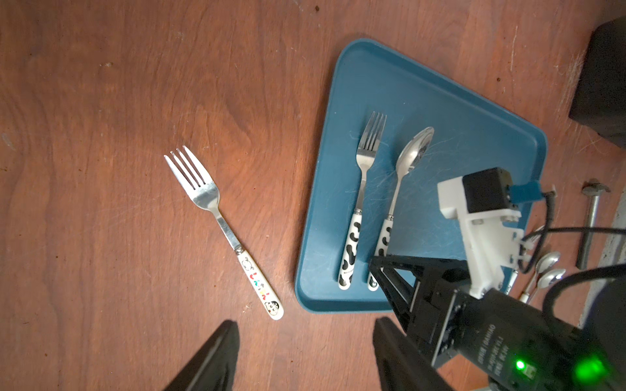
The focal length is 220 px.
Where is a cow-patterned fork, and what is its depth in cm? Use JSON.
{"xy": [372, 133], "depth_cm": 23.2}
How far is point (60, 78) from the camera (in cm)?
14.9
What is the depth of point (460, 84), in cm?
25.8
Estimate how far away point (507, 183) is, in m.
0.163
